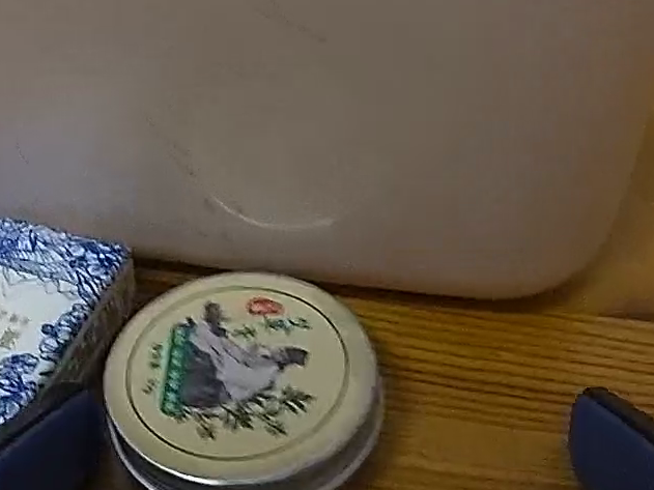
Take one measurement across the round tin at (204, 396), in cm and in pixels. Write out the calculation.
Physical span ≈ 5.1 cm
Edge pixels: (105, 396), (381, 396)
Apparent span = 381 - 105 = 276 px
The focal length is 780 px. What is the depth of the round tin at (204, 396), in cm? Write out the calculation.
Depth = focal length * physical span / apparent span = 780 * 5.1 / 276 = 14.4 cm
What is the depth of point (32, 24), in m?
0.132
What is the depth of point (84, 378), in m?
0.153
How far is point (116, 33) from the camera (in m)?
0.131
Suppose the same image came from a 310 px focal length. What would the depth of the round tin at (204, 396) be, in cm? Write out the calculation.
Depth = focal length * physical span / apparent span = 310 * 5.1 / 276 = 5.7 cm
